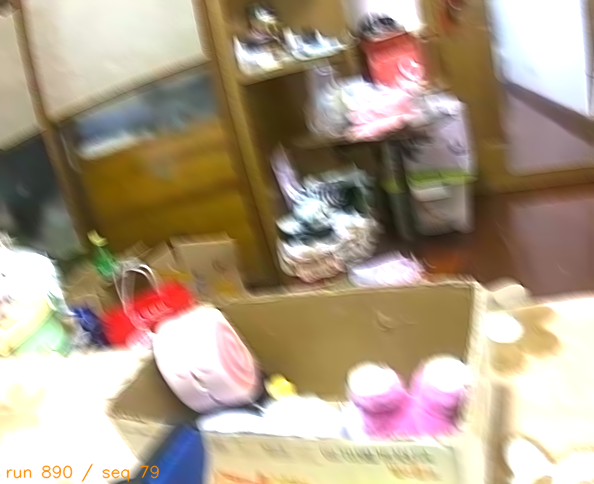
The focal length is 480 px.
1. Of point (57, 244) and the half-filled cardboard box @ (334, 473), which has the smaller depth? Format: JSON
{"value": "half-filled cardboard box @ (334, 473)"}
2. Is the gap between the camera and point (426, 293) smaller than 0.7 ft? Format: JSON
{"value": false}
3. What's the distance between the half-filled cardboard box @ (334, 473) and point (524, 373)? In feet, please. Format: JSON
{"value_ft": 0.7}
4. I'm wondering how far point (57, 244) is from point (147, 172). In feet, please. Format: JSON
{"value_ft": 1.9}
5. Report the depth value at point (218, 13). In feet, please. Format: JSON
{"value_ft": 4.1}
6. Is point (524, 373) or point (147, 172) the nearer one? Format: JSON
{"value": "point (524, 373)"}
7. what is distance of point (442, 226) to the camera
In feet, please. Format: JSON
{"value_ft": 5.3}
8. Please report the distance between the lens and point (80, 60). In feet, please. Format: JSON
{"value_ft": 4.5}
